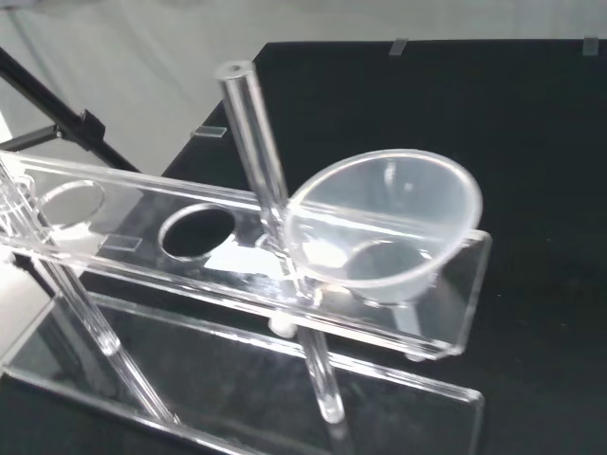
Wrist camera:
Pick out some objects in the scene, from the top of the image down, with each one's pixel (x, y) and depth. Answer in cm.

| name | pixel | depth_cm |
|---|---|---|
| black tripod | [85, 130] | 66.5 |
| clear plastic funnel | [378, 226] | 30.5 |
| clear acrylic rack | [226, 390] | 45.7 |

